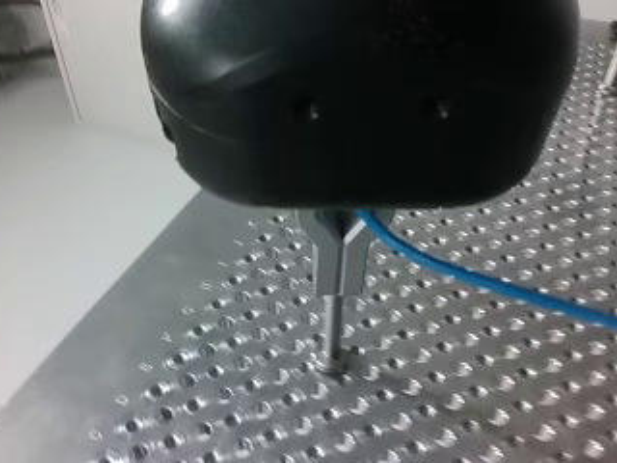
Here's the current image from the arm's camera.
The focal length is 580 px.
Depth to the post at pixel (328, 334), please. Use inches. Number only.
11

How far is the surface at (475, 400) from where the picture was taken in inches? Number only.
11

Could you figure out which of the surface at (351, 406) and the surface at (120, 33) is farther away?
surface at (120, 33)

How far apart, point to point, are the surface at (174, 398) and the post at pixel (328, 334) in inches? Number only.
3

